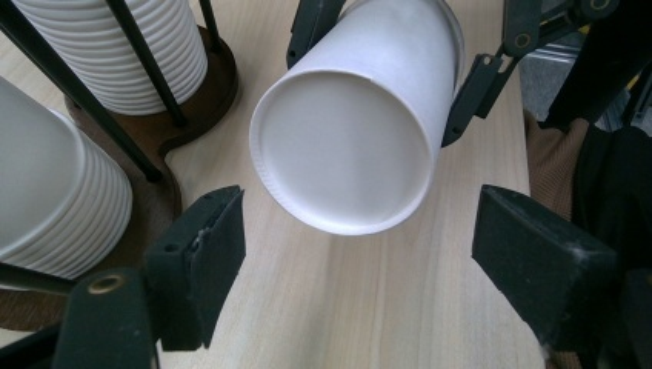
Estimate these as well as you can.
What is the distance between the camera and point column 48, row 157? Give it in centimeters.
The depth is 12.3 cm.
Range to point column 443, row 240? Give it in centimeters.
Approximately 19.0 cm.
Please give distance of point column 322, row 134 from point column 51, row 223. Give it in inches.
Around 4.5 in.
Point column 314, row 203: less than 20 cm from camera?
yes
